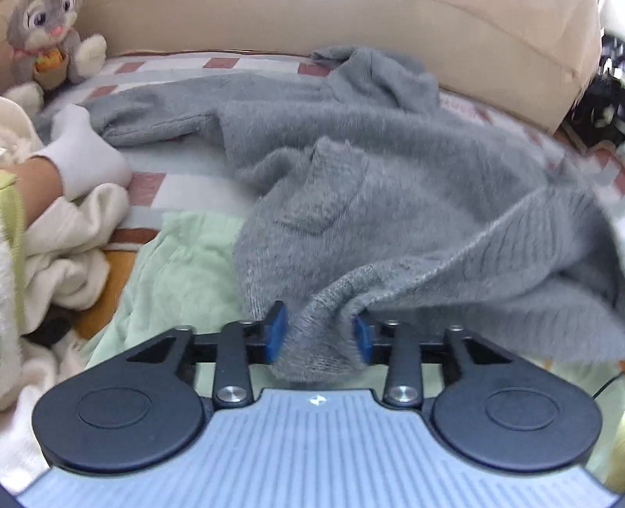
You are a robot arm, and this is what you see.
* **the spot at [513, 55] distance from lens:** 0.48 m
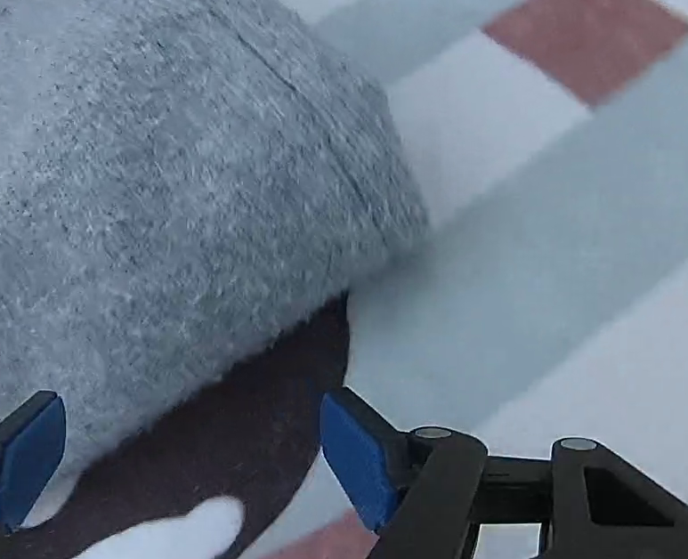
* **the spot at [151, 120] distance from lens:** 0.20 m
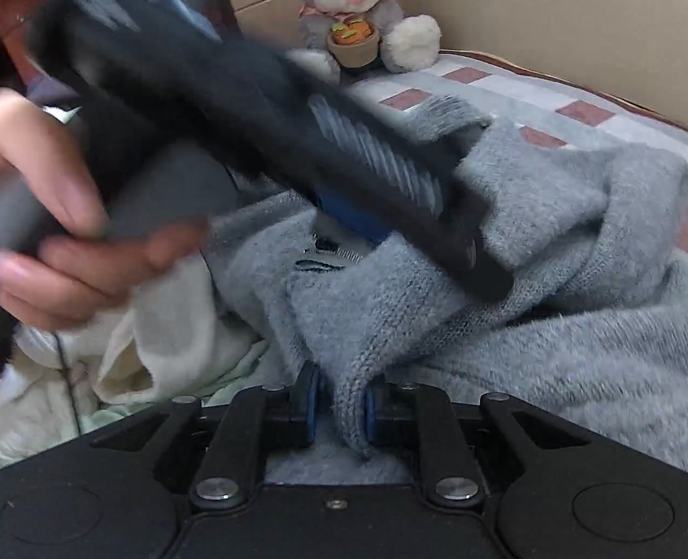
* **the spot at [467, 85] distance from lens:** 0.55 m
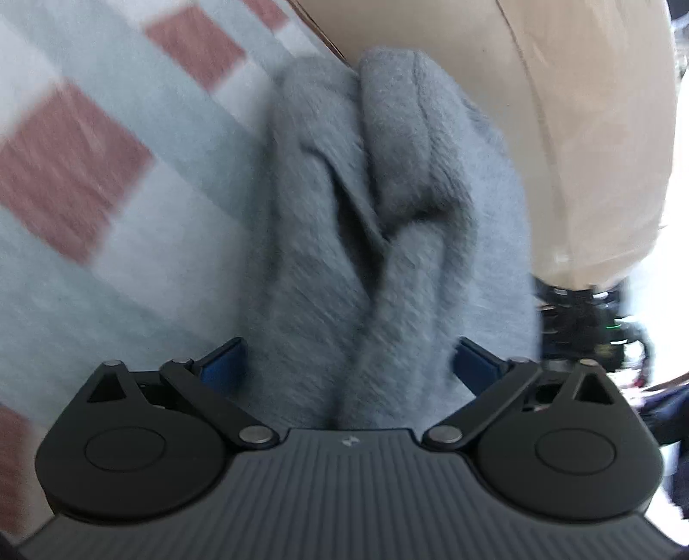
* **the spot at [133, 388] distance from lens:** 0.08 m
